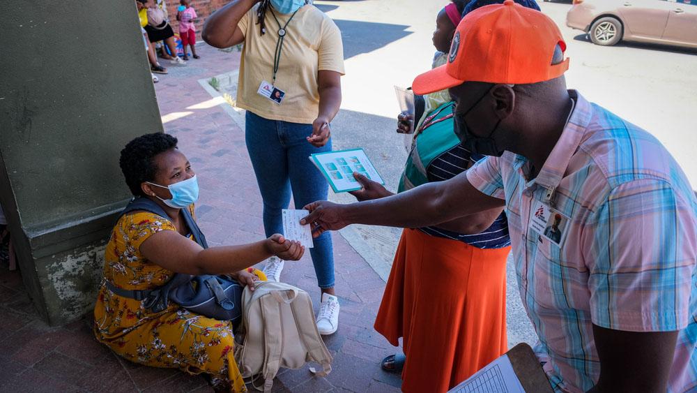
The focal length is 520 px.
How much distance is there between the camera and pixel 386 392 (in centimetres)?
288

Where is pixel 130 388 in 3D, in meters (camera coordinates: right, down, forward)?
(-1.11, 0.98, 2.66)

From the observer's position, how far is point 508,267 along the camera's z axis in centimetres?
443

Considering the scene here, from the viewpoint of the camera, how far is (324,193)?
3.30 m

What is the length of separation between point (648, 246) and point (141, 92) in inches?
107

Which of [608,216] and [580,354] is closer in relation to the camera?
[608,216]

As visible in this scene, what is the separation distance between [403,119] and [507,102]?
78.0 inches

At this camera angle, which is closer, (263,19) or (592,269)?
(592,269)

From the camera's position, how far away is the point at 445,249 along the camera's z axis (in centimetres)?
232

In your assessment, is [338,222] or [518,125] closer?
[518,125]

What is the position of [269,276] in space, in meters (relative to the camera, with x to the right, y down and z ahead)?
(-0.57, 0.57, 3.77)

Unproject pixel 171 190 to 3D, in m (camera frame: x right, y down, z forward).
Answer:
(-0.87, -0.03, 2.58)

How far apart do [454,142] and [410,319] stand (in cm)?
103

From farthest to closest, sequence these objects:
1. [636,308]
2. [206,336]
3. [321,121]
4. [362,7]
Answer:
1. [362,7]
2. [321,121]
3. [206,336]
4. [636,308]

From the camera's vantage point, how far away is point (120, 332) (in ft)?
8.76

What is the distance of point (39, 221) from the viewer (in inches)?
110

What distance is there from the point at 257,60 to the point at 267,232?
1.18 metres

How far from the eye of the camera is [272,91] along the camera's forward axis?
3.15m

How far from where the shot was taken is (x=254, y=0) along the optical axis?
316 cm

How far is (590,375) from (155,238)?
1.88 meters

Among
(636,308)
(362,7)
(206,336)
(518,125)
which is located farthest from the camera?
(362,7)

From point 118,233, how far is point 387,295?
141cm

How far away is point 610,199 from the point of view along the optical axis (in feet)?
3.91
